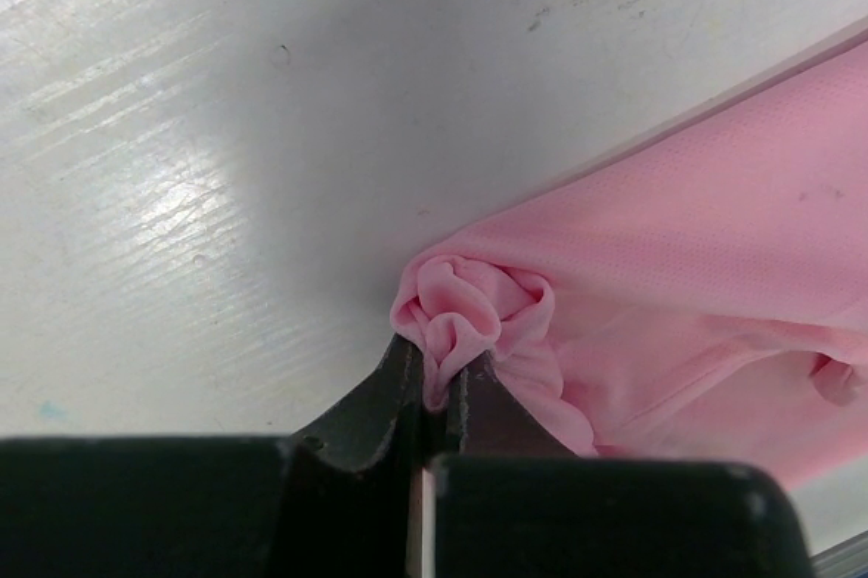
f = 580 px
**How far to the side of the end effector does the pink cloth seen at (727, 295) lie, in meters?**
right 0.080m

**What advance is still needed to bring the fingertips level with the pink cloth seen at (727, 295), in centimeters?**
2.1cm

